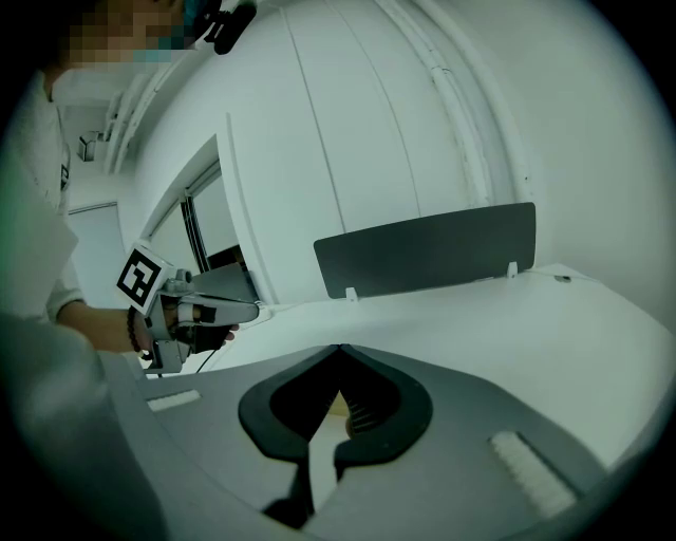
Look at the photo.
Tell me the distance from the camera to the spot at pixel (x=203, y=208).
approx. 40.9 inches
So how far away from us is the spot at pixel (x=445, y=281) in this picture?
approx. 19.1 inches
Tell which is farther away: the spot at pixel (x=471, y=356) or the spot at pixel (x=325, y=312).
the spot at pixel (x=325, y=312)
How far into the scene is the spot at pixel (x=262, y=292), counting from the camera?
approx. 32.0 inches
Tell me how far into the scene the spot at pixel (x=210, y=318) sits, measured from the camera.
approx. 6.3 inches
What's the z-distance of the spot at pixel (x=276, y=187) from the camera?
approx. 25.6 inches
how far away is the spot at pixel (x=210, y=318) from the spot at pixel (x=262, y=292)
approx. 27.7 inches
